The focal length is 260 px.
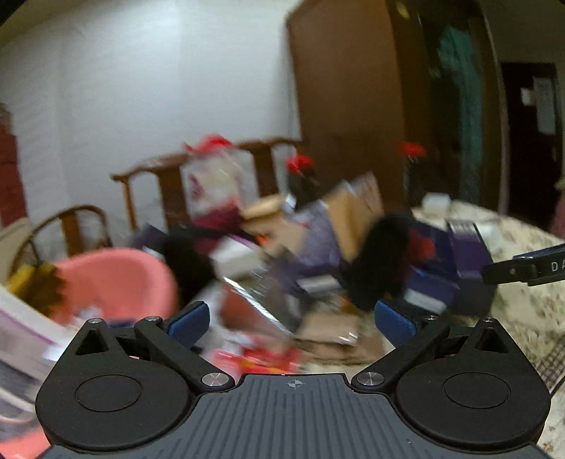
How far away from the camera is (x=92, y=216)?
3.752 feet

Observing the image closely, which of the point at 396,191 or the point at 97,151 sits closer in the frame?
the point at 396,191

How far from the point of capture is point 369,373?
6.4 centimetres

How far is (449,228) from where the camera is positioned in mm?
376

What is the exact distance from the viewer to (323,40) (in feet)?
3.455

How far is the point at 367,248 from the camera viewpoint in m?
0.273

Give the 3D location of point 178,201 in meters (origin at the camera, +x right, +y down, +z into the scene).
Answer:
(-0.464, -0.144, 1.008)

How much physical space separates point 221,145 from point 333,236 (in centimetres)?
30.5

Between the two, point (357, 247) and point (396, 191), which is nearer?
point (357, 247)

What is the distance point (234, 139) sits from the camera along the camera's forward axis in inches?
54.95

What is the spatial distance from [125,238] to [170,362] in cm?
152.5

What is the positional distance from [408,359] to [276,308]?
23.7 centimetres

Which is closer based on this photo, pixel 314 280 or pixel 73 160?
pixel 314 280

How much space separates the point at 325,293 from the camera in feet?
1.028

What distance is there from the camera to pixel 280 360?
25.3 cm

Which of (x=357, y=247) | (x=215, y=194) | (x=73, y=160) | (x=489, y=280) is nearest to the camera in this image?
(x=489, y=280)

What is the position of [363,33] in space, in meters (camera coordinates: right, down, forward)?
(0.285, -0.814, 0.797)

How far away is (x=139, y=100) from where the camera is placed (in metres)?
1.102

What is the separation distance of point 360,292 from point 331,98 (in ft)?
3.900

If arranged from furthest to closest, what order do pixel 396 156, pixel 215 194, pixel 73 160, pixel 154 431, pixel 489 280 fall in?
pixel 73 160, pixel 396 156, pixel 215 194, pixel 489 280, pixel 154 431

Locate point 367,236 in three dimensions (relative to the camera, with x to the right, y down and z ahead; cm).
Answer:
(8.1, 0.0, 27.5)

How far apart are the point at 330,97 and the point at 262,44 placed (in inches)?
23.86

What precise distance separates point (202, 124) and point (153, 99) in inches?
12.72
